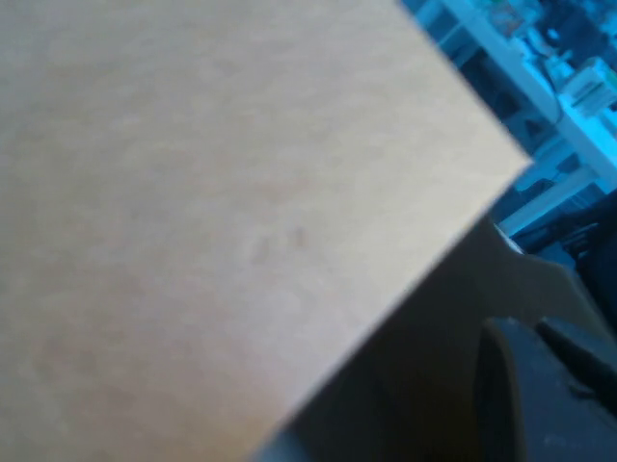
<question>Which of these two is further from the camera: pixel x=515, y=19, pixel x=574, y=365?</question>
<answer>pixel x=515, y=19</answer>
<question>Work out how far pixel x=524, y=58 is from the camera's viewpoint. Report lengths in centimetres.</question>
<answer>110.3</answer>
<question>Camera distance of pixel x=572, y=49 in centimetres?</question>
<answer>123.6</answer>
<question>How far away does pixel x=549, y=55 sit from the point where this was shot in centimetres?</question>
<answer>117.1</answer>
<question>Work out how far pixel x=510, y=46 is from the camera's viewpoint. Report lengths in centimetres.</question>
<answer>109.9</answer>
